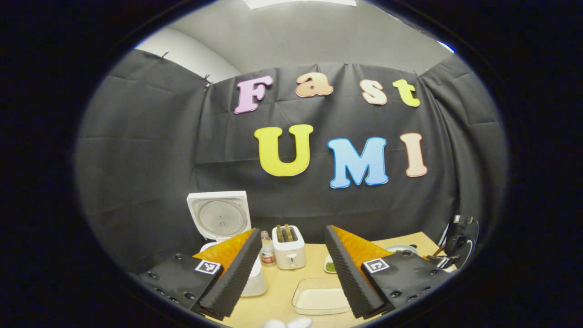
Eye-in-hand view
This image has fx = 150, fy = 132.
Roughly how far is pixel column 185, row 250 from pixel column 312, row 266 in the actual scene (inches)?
about 33.7 in
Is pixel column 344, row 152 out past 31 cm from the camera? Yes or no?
yes
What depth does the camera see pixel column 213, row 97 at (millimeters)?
about 963 mm
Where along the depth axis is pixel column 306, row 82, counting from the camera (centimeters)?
about 82.8 cm
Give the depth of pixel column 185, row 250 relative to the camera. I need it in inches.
about 25.1 in
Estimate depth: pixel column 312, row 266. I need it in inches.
about 19.9 in
